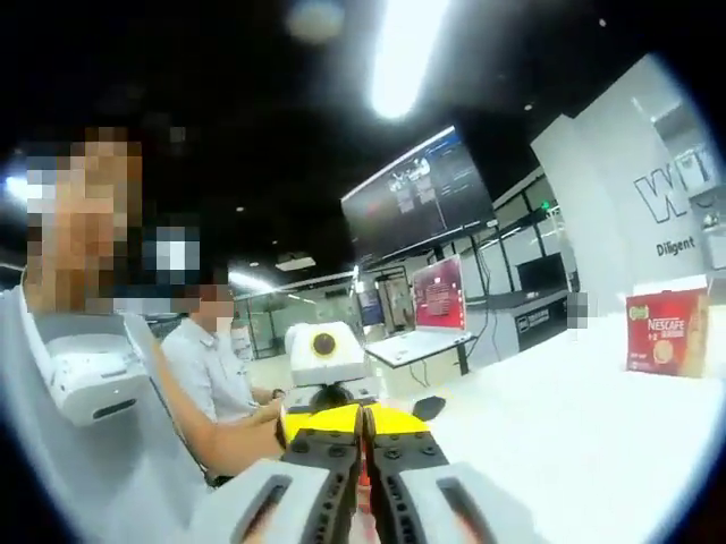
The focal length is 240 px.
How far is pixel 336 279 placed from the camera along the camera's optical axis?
198.96 inches

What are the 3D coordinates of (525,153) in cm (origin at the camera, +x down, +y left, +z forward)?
(-189.9, -217.6, 228.3)

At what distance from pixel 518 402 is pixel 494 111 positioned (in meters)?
2.60

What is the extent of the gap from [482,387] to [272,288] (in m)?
4.96

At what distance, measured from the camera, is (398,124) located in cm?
187.8

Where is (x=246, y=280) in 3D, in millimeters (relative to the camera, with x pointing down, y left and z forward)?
(-286, 2633, 4870)

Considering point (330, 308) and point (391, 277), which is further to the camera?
point (391, 277)

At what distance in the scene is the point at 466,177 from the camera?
1.955 ft

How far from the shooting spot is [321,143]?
199.3cm

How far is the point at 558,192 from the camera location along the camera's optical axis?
1861 millimetres

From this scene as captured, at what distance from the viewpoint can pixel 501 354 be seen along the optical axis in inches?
81.18

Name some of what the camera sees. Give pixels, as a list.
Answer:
- table (590, 431)

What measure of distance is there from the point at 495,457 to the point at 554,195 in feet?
12.38

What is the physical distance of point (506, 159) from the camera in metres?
2.49

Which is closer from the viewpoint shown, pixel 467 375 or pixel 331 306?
pixel 467 375

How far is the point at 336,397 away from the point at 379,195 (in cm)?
80.1

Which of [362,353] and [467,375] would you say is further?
[467,375]

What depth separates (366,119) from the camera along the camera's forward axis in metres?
1.76
